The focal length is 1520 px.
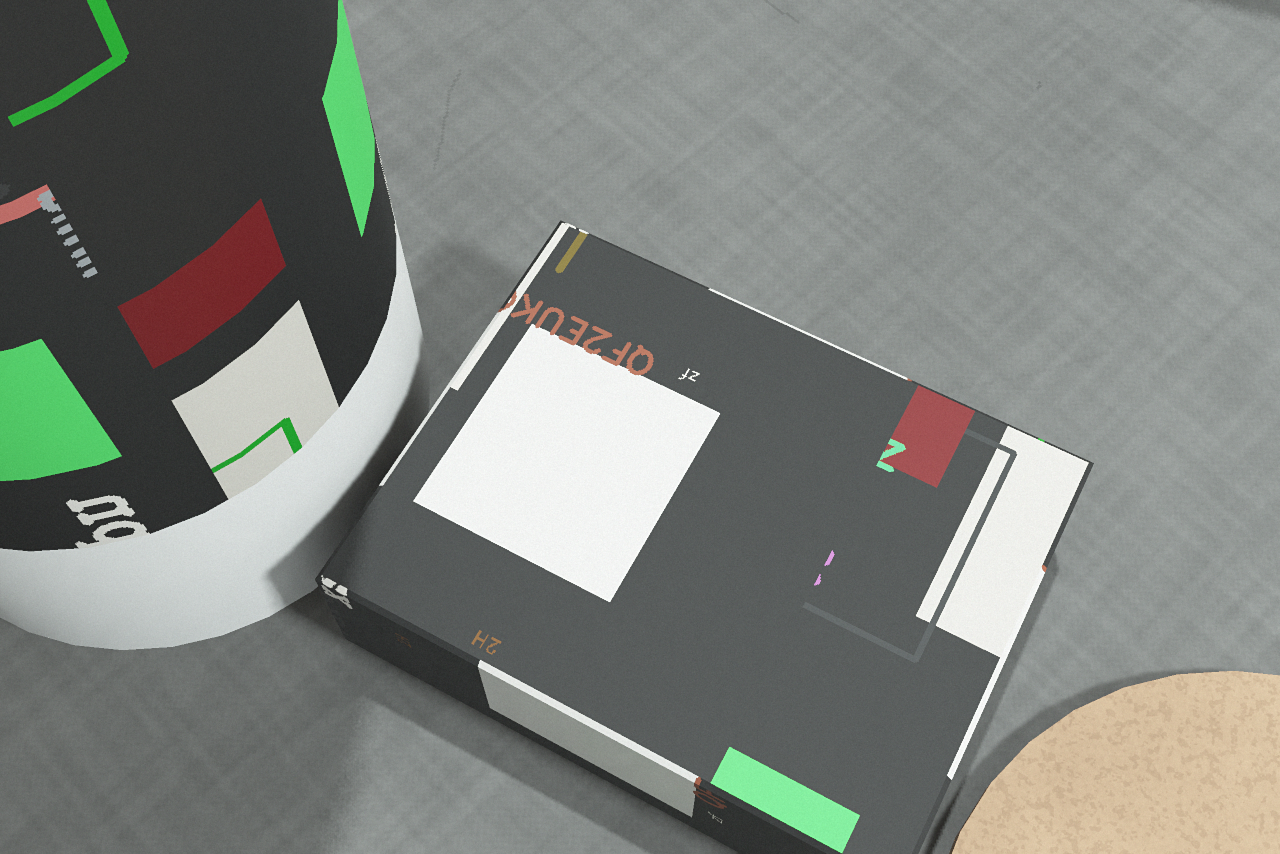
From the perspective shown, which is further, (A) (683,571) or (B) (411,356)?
(B) (411,356)

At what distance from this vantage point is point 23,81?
0.425 feet

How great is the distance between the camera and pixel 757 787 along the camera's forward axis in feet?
0.65

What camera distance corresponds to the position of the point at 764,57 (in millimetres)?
289

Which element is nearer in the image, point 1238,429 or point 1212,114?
point 1238,429

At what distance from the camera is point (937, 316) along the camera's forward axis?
0.26m

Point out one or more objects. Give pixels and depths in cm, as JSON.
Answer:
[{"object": "box", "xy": [707, 556], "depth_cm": 21.3}]

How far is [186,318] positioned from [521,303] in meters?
0.07

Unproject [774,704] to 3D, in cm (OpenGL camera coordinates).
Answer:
(1.8, -3.7, -20.3)

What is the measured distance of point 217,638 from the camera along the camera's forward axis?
0.24 meters

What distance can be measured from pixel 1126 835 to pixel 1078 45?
15.1 cm

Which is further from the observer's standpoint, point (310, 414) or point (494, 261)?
point (494, 261)

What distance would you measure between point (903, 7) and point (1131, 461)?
0.10 m

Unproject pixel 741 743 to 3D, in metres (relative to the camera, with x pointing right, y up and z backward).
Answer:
(0.013, -0.042, -0.201)

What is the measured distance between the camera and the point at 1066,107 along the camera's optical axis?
283 millimetres

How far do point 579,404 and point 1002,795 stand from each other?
0.08 m

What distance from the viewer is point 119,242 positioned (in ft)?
0.50

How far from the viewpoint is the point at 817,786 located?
19.8 cm
